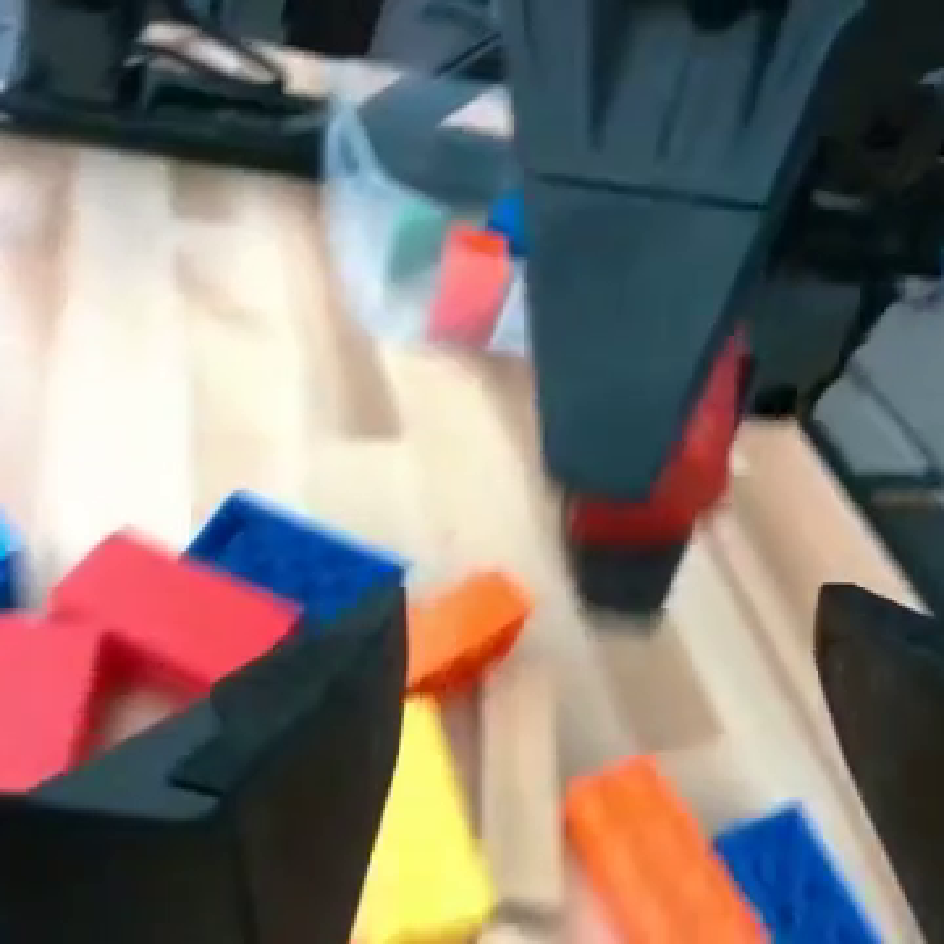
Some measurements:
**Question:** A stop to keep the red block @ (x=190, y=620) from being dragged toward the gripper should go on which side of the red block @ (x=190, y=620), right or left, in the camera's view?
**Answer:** right

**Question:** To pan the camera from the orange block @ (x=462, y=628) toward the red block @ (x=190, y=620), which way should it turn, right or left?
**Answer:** left

